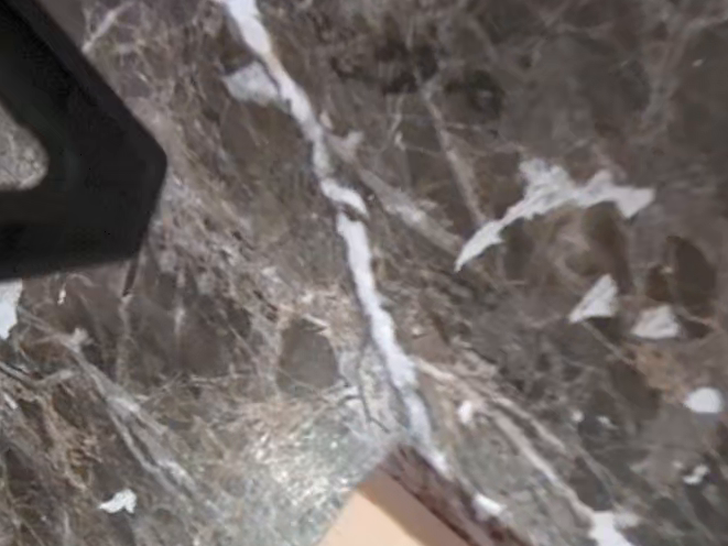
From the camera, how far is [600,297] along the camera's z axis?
0.152 metres

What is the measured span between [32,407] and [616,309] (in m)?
0.148

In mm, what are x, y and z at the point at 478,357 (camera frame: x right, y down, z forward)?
(26, 17, 162)

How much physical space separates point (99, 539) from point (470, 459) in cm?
9.9

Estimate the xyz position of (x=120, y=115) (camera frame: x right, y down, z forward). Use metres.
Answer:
(-0.030, -0.018, 0.097)

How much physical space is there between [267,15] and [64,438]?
0.111 meters

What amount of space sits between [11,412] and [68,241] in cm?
12.7

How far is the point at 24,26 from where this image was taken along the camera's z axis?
3.29 inches

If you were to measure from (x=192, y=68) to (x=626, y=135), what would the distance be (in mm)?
100

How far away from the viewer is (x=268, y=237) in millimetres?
176

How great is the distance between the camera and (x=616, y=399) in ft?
0.500

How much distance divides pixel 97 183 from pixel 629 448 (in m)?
0.114

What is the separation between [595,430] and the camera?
0.154 metres

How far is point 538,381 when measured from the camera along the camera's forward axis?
0.158 m

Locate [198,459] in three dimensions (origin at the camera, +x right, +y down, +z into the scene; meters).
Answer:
(-0.039, 0.043, 0.186)

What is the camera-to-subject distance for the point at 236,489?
0.183 metres

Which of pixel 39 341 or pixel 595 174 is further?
pixel 39 341

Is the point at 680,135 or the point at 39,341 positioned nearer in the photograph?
the point at 680,135

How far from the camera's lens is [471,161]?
0.523ft

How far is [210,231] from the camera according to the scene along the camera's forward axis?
181 millimetres
